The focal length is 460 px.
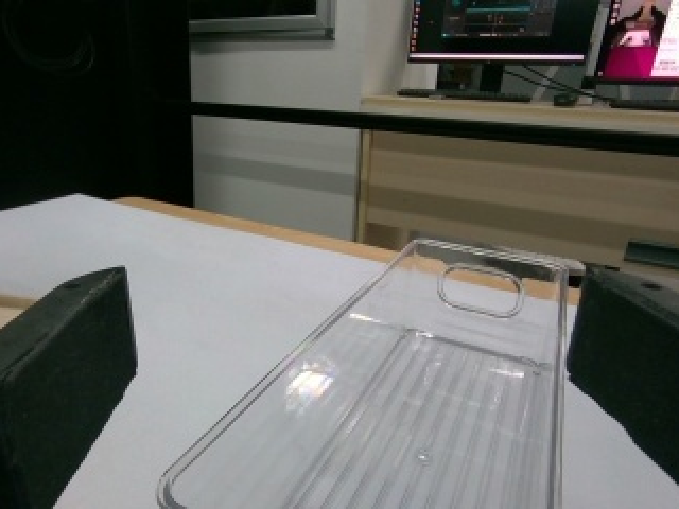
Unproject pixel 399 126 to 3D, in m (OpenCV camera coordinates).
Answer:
(0.149, -0.321, 1.163)

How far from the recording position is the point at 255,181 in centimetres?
176.2

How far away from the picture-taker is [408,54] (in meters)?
1.773

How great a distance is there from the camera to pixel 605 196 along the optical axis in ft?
4.251

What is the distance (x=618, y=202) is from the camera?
4.224ft

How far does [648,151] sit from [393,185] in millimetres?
747

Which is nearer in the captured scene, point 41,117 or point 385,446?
point 385,446

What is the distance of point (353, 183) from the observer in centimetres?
159.0

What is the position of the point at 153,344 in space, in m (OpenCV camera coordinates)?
(-0.130, 0.063, 0.314)

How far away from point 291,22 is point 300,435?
4.913 ft

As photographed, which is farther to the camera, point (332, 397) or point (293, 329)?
point (293, 329)

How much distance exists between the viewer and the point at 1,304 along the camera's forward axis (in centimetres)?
34.6

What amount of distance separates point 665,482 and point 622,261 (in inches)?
50.01

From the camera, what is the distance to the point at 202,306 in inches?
14.67

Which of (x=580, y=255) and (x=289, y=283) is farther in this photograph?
(x=580, y=255)

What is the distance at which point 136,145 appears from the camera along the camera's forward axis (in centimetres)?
150.4

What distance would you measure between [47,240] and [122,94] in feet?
3.834
